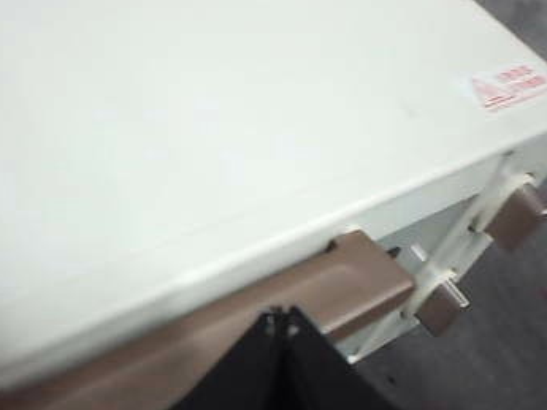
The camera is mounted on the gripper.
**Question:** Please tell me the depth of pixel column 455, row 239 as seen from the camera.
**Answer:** From where the picture was taken, pixel column 455, row 239 is about 32.9 cm away.

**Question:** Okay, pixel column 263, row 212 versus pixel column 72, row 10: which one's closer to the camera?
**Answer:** Between pixel column 263, row 212 and pixel column 72, row 10, the one more in the foreground is pixel column 263, row 212.

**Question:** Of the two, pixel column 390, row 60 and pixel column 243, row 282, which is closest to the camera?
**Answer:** Comparing pixel column 390, row 60 with pixel column 243, row 282, the nearer to the camera is pixel column 243, row 282.

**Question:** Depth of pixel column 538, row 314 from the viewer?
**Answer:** In camera coordinates, pixel column 538, row 314 has a depth of 50.3 cm.

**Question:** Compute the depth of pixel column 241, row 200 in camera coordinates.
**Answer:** From the lens, pixel column 241, row 200 is about 21.6 cm away.

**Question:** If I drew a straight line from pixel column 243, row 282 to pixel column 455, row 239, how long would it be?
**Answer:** In the real scene, pixel column 243, row 282 and pixel column 455, row 239 are separated by 15.0 cm, point to point.

